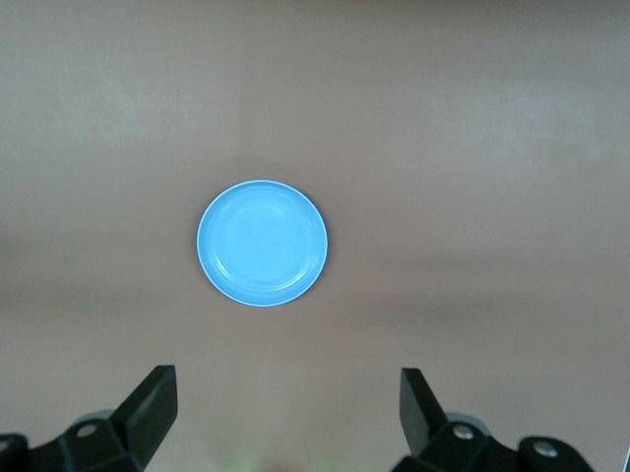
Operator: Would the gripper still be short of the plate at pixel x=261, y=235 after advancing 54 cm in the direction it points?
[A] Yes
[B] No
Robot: B
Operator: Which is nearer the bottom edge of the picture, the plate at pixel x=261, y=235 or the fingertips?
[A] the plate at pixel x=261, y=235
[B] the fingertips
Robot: B
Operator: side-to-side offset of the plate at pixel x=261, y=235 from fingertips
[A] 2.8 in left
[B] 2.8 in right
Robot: A
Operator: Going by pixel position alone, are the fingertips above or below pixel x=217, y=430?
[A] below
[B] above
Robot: B
